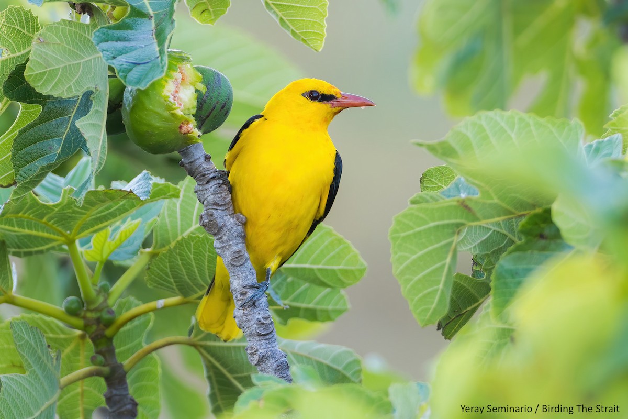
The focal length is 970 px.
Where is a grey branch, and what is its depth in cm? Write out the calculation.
Location: (235, 260)
Endpoints: (194, 145), (286, 381)
Size in the image = √((286 − 194)² + (381 − 145)²) = 253 px
Physical size ≈ 17.7 cm
Depth = focal length × physical size ÷ size in the image = 970 × 17.7 ÷ 253 = 67.9 cm
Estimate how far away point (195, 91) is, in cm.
64.5
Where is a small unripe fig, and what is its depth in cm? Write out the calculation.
Location: (164, 107)
Endpoints: (144, 149), (189, 57)
Size in the image = √((189 − 144)² + (149 − 57)²) = 102 px
Physical size ≈ 6.7 cm
Depth = focal length × physical size ÷ size in the image = 970 × 6.7 ÷ 102 = 63.7 cm
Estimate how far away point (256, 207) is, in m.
0.910
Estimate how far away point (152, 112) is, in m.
0.625
